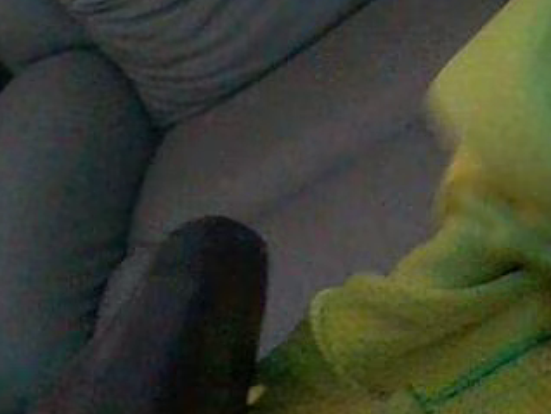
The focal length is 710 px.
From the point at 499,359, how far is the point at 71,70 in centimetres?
98.2

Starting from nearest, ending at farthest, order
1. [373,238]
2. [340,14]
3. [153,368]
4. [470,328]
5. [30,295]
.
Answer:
[153,368] < [470,328] < [373,238] < [30,295] < [340,14]

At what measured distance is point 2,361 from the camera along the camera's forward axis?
70.2cm

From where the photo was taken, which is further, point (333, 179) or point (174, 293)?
point (333, 179)

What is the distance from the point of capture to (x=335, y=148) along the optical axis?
29.33 inches

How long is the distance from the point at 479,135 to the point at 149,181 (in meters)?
0.90

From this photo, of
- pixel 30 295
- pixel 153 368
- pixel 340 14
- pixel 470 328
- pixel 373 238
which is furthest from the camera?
pixel 340 14

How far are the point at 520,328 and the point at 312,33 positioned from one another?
86.4 cm

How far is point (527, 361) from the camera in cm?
9.8

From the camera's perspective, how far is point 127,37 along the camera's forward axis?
0.99 m

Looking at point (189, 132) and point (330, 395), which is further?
point (189, 132)

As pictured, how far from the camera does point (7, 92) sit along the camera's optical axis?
1.01 m

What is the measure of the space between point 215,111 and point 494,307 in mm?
895

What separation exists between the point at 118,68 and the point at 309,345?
98.1 centimetres

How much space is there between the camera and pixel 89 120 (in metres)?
0.94

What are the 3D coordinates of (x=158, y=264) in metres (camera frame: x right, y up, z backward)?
(-0.014, -0.007, -0.088)

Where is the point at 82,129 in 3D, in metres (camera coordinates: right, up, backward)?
(-0.240, 0.098, -0.928)

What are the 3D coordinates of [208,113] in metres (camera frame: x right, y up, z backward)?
(-0.088, 0.127, -0.978)

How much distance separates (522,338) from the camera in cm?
9.6

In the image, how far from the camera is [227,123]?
91.6 centimetres

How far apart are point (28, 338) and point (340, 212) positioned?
1.090ft

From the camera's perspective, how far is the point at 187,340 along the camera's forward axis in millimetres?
73
